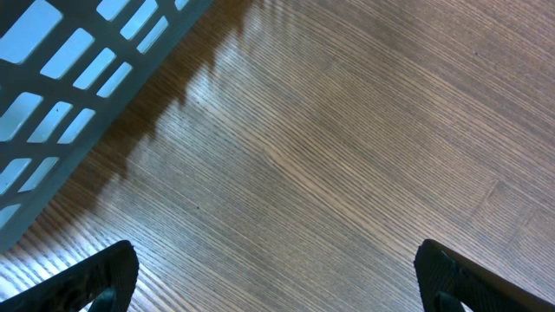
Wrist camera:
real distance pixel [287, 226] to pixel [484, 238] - 155mm
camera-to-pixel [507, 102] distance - 227mm
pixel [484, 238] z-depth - 219mm
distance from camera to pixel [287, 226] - 218mm
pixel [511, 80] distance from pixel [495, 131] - 45mm
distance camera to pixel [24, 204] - 187mm
